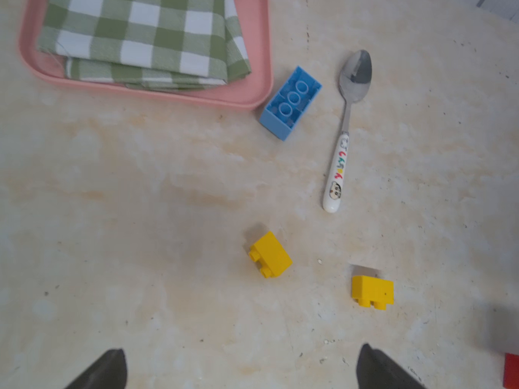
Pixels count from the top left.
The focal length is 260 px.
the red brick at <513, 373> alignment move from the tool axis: Right by 325 mm and down by 202 mm.
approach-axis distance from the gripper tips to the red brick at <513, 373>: 124 mm.
